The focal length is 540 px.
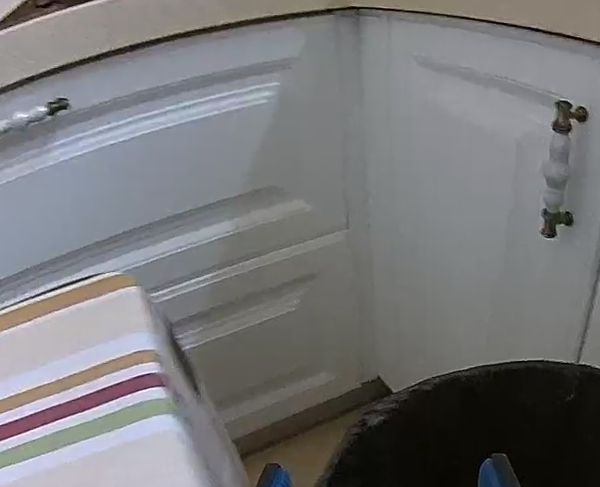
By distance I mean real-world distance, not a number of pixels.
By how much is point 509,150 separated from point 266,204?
339mm

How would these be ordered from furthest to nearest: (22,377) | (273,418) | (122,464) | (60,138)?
(273,418), (60,138), (22,377), (122,464)

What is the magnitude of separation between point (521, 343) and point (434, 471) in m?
0.26

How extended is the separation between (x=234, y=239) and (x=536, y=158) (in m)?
0.40

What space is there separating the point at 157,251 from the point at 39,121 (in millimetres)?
229

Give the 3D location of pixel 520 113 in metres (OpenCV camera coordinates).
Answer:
(0.186, -0.120, 0.437)

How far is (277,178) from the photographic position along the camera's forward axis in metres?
0.70

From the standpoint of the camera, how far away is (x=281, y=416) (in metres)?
0.87

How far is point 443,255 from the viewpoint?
613mm

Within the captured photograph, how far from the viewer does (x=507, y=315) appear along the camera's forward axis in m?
0.53

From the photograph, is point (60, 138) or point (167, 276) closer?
point (60, 138)

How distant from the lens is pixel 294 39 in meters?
0.62

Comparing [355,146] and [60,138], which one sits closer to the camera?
[60,138]

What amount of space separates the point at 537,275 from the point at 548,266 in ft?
0.06

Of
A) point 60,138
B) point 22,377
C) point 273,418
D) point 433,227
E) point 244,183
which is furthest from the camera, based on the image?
point 273,418

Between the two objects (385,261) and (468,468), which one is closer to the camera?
(468,468)

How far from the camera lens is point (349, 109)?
69.3 centimetres

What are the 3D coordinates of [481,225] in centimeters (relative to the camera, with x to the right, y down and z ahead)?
(18.4, -2.1, 53.2)

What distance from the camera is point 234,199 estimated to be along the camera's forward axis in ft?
2.25

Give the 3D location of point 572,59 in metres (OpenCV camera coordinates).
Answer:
(0.200, -0.151, 0.362)

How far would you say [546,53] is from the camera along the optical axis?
386 mm

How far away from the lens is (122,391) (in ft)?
0.78

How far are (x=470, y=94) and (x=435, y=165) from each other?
10.8 cm
